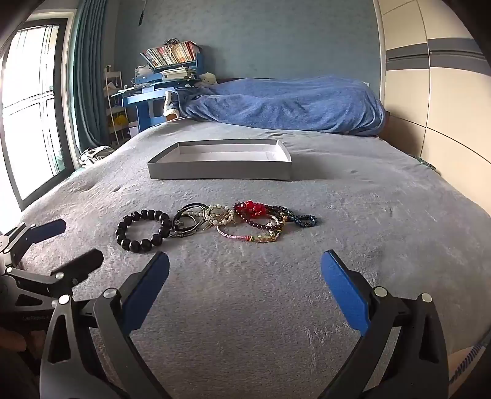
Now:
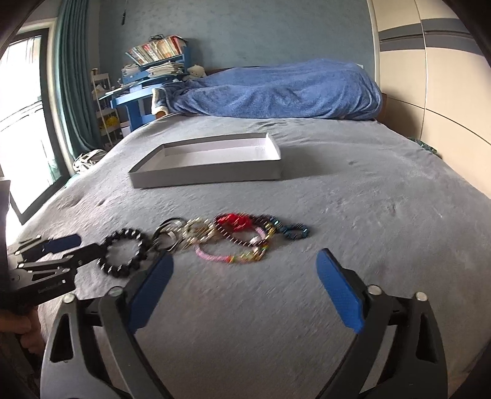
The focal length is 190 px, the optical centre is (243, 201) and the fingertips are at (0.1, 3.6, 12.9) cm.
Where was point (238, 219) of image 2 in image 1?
[255, 207]
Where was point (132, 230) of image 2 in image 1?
[154, 212]
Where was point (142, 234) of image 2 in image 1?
[164, 215]
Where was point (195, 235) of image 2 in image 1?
[216, 218]
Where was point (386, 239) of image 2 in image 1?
[383, 233]
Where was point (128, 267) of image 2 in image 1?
[150, 243]
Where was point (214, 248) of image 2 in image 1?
[233, 230]
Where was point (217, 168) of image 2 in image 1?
[233, 165]
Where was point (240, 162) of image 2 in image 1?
[254, 161]
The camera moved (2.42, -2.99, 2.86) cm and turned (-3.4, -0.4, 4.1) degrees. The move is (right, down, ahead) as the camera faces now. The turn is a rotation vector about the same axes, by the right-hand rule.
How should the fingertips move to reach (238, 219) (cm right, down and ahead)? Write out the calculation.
Match in image 1: (255, 207)
Lens distortion: small
Corrected for the turn = (255, 207) rotated by (3.4, 0.4, -4.1) degrees = (256, 195)
Parallax in y = 195 - 219 = -24 px
Pixels from centre = 195 - 201 = -6 px
Depth = (focal length * move down - pixels from centre * move ahead) / parallax = (190 * (-2.99) - (-6) * 2.86) / (-24) = (-568.1 - (-17.16)) / (-24) = -550.94 / (-24) = 23.0 cm
Right of the camera = (x - centre x) * depth / focal length = (238 - 243) * 23.0 / 190 = -0.6 cm
Down from the camera = (y - centre y) * depth / focal length = (219 - 201) * 23.0 / 190 = 2.2 cm
Offset = (right, down, depth) - fingertips = (-0.6, 2.2, 23.0) - (0.1, 3.6, 12.9) = (-0.7, -1.4, 10.1) cm
Between the fingers? no
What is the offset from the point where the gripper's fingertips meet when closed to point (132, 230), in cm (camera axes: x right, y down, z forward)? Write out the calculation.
Match in image 1: (154, 212)
Lens distortion: too large to triangulate
Depth by eye: about 22.7 cm
Right of the camera: about -15.2 cm
Down from the camera: about 4.1 cm
Offset = (right, down, depth) - fingertips = (-15.2, 4.1, 22.7) - (0.1, 3.6, 12.9) = (-15.3, 0.5, 9.8) cm
Between the fingers? no
